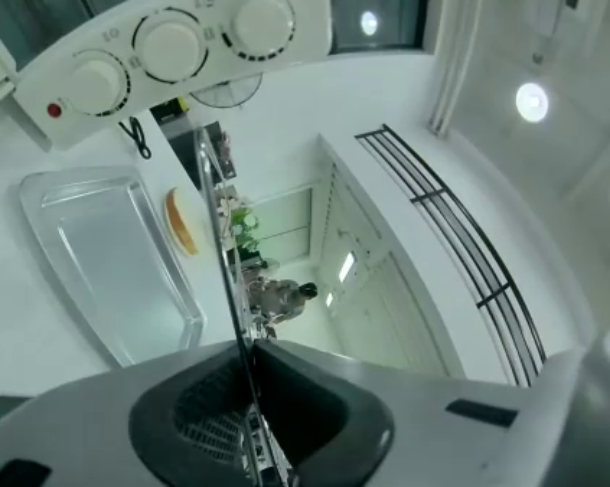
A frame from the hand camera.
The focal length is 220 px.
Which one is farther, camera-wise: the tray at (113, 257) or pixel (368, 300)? pixel (368, 300)
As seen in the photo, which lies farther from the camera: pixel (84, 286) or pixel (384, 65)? pixel (384, 65)
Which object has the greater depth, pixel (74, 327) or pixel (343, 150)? pixel (343, 150)
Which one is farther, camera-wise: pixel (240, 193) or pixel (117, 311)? pixel (240, 193)
